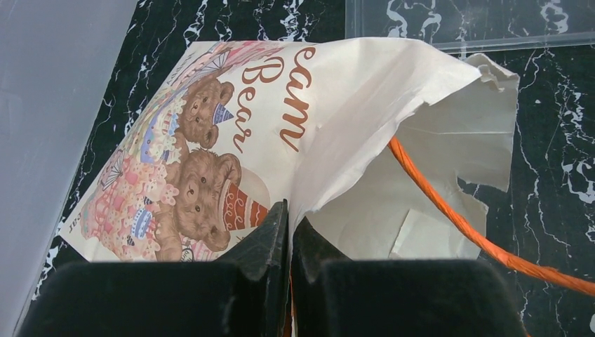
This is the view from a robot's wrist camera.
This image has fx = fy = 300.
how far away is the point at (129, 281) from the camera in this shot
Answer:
around 3.2 centimetres
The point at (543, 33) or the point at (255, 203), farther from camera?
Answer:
the point at (543, 33)
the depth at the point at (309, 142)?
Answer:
around 14.4 centimetres
